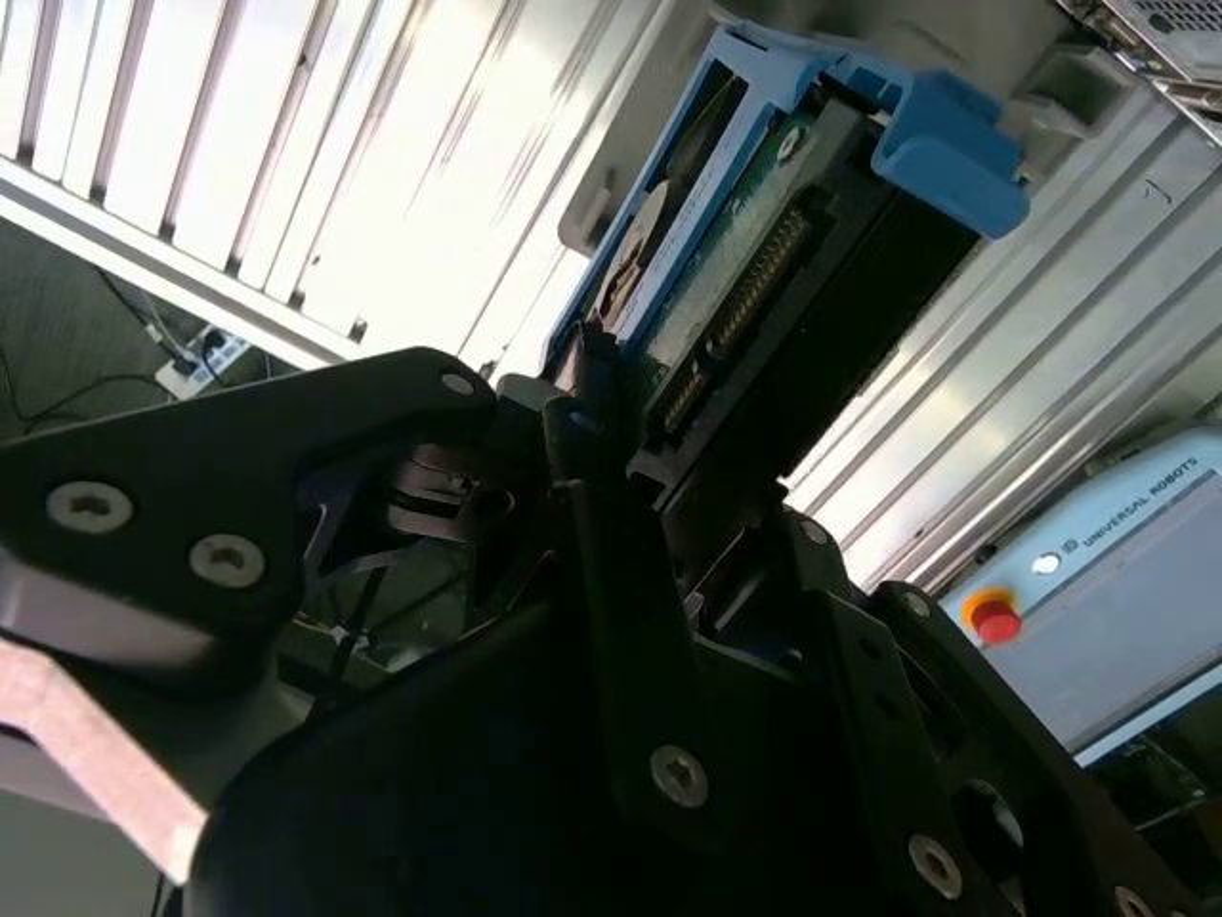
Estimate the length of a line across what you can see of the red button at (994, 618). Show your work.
True span ≈ 3.0 cm
Edges: (983, 602), (1009, 640)
Span in the image = √((1009 - 983)² + (640 - 602)²) = 46 px
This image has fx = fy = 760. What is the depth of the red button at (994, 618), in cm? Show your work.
Depth = focal length · true span / span in the image = 760 · 3.0 / 46 = 49.6 cm
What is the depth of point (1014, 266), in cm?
43.3
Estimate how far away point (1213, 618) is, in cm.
52.9
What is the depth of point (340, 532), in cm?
9.7
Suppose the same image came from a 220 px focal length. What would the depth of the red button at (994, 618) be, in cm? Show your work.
Depth = focal length · true span / span in the image = 220 · 3.0 / 46 = 14.3 cm
